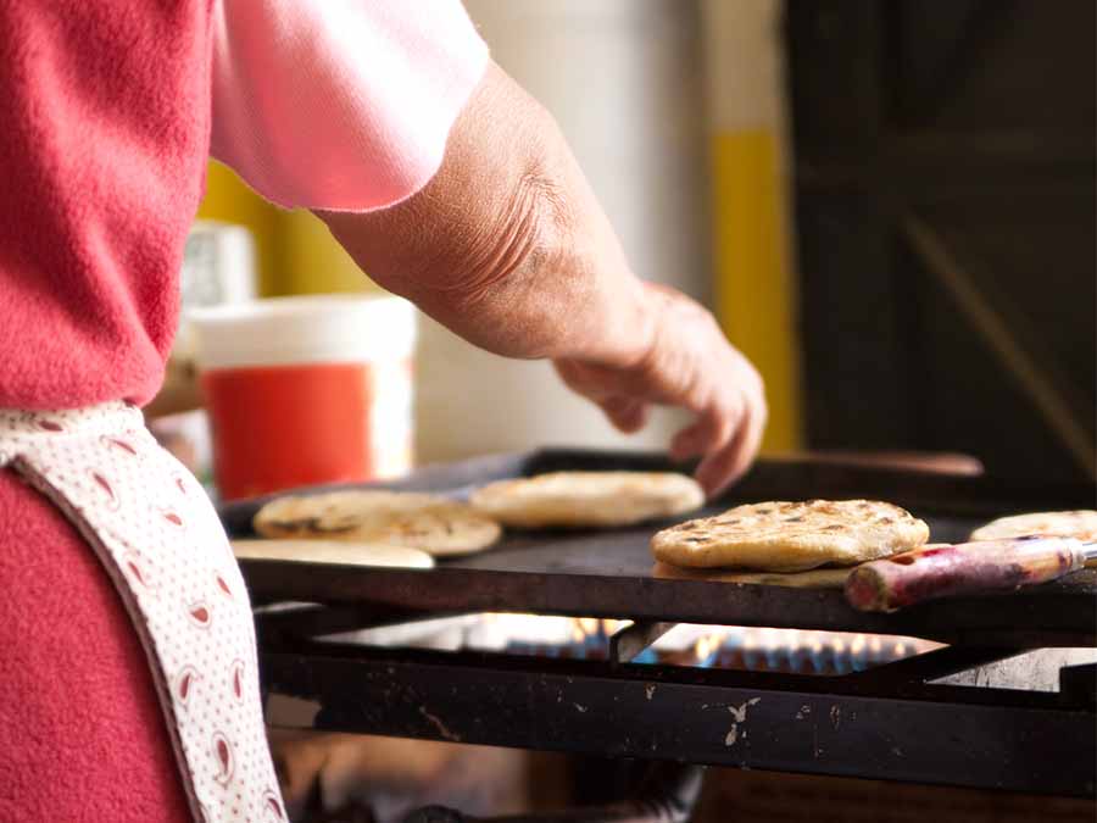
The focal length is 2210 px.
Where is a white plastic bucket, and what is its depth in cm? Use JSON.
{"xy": [307, 390], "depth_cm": 165.2}
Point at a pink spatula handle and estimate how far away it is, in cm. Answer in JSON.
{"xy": [961, 571], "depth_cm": 92.7}
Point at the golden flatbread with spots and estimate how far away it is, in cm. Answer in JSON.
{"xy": [792, 537], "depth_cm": 103.6}
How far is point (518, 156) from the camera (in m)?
1.03
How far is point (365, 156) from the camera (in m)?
0.94
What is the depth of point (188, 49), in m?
0.87
